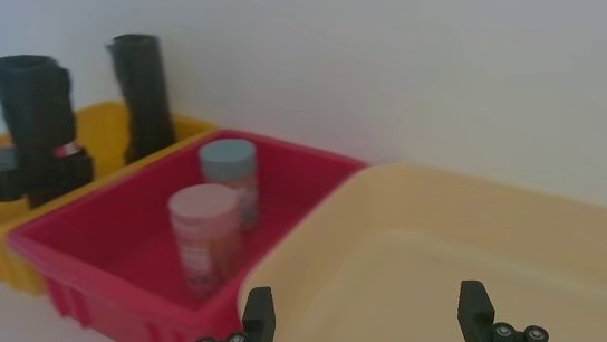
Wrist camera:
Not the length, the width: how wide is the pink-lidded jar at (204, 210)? Probably around 45 mm.
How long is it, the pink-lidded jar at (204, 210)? Roughly 88 mm at its longest.
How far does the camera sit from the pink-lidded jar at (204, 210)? Its depth is about 312 mm.
